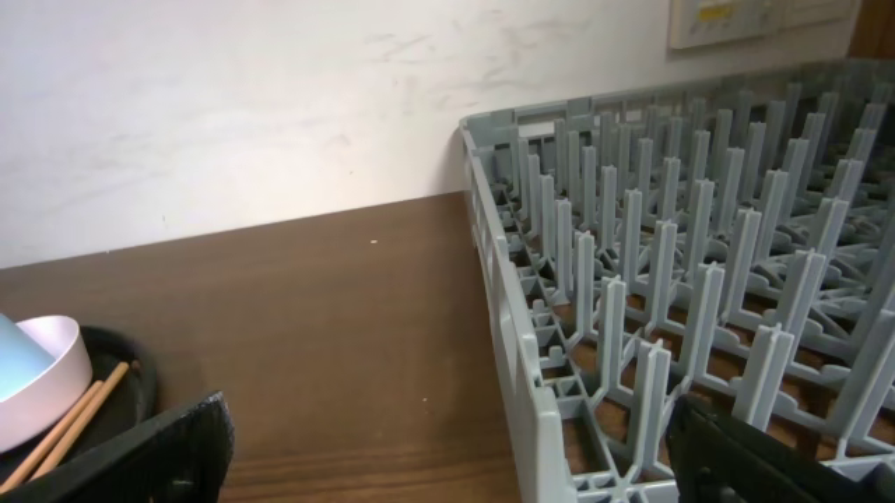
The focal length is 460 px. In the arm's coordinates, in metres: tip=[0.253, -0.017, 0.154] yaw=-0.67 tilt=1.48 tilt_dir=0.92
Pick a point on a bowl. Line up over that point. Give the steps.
Bowl: pixel (32, 410)
Spot straight below the gripper: below the picture
Error right in the picture ~ -0.313 m
Error up in the picture ~ 0.149 m
Picture right, in the arm's axes = (cos(yaw), sin(yaw)) = (cos(-0.67), sin(-0.67)) = (0.784, -0.621)
Picture up, in the arm's axes = (-sin(yaw), cos(yaw)) = (0.621, 0.784)
Move = error right * picture right + error up * picture up = -0.313 * (0.784, -0.621) + 0.149 * (0.621, 0.784) = (-0.153, 0.311) m
Goal = tip + move = (0.253, -0.017) + (-0.153, 0.311) = (0.100, 0.294) m
Distance to move = sqrt((-0.153)**2 + 0.311**2) = 0.347 m
Lined up to begin with (within 0.02 m)? 0.347 >= 0.02, so no
